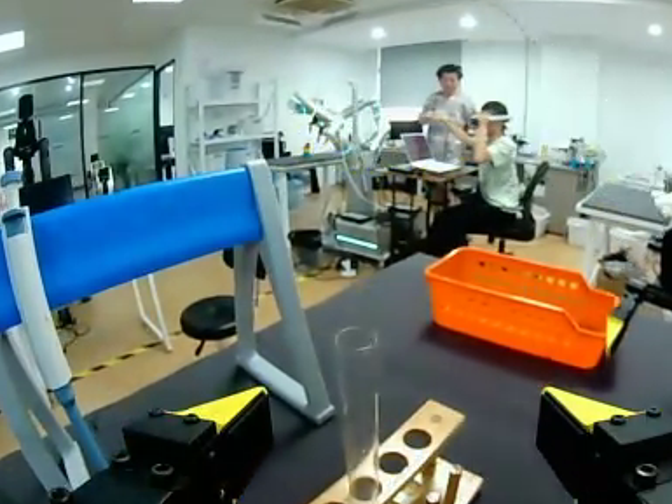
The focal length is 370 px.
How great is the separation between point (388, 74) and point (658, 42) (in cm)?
442.9

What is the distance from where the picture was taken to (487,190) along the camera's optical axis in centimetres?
223.7

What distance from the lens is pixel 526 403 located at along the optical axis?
0.372 meters

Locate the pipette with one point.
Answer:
[14, 241]

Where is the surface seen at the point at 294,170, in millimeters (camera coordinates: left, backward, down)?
(364, -3067, -686)

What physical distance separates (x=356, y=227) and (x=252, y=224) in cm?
250.5

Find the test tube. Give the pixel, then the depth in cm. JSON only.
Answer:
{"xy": [356, 396], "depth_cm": 17.7}

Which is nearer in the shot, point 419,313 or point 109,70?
point 419,313

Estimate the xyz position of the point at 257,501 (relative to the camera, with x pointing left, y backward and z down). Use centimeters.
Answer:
(8.3, -28.3, 22.8)

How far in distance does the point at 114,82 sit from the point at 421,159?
490.0 cm

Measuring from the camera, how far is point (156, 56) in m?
4.761

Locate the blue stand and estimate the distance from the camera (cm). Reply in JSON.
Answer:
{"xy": [140, 232], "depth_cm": 26.6}

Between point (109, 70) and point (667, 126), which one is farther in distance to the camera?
point (109, 70)

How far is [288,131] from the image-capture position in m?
5.280

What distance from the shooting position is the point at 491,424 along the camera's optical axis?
1.156ft

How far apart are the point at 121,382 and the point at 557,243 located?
372.0cm

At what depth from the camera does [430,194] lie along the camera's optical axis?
3014 mm

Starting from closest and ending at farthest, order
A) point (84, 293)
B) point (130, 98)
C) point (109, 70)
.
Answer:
point (84, 293) < point (109, 70) < point (130, 98)

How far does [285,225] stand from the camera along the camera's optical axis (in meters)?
3.238

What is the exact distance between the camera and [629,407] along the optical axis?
319 mm
